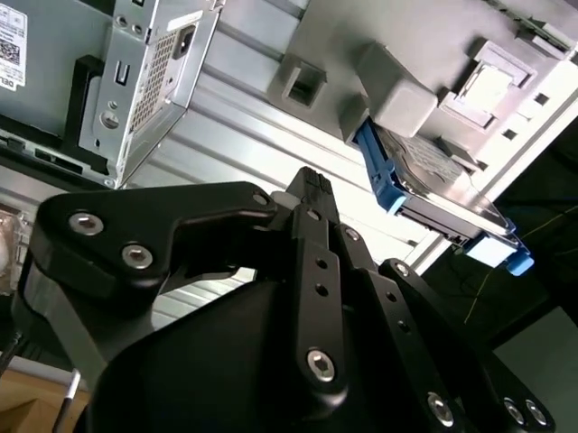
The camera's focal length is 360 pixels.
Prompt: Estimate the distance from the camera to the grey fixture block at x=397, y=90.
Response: 0.197 m

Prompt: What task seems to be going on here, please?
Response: A robot appears to be handling computer hardware parts at a workstation.

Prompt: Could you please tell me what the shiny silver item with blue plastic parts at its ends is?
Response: A hard drive in a blue caddy

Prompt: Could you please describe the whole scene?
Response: A black robotic gripper with silver screws reaches over a ribbed, pale metallic work surface. At the upper left is an open metal computer chassis, and to the right a grey fixture stands on the surface. The area at the far right is dark.

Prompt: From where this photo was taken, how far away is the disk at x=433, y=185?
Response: 0.242 m

